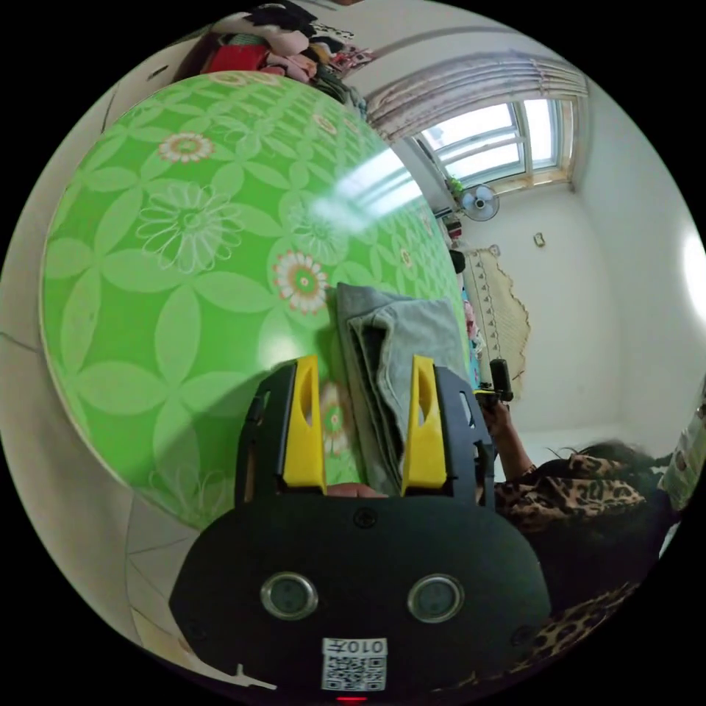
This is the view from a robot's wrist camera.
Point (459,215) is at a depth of 2529 mm.
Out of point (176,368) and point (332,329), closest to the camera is point (176,368).
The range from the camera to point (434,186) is 2002 mm.
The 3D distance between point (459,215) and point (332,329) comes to 3588 mm.
